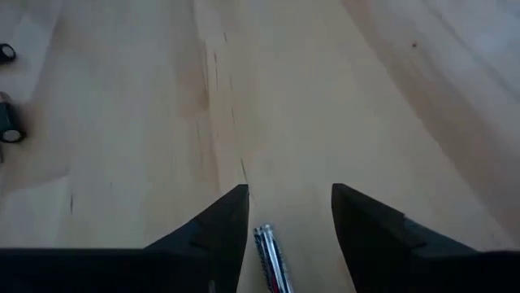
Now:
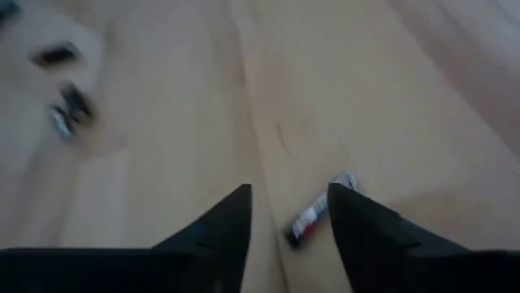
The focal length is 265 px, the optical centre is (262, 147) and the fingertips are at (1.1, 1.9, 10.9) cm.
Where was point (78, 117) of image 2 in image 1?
[8, 139]
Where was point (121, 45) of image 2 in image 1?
[72, 43]
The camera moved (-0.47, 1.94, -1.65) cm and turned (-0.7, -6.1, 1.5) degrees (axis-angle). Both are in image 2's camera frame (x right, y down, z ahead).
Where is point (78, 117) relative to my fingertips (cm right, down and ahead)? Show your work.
Match in image 1: (8, 139)
Lens distortion: small
With the camera's turn undone = (8, 139) rotated by (0.7, 6.1, -1.5) degrees = (57, 142)
Parallax in y = 142 - 117 = 25 px
Pixels from centre = 142 - 147 = -5 px
Depth = (focal length * move down - pixels from centre * move ahead) / parallax = (265 * 1.94 - (-5) * (-1.65)) / 25 = (514.1 - 8.25) / 25 = 505.85 / 25 = 20.2 cm
Right of the camera: about -14.2 cm
Down from the camera: about -2.3 cm
Offset = (right, down, depth) - fingertips = (-14.2, -2.3, 20.2) - (1.1, 1.9, 10.9) = (-15.3, -4.2, 9.3) cm
Between the fingers? no
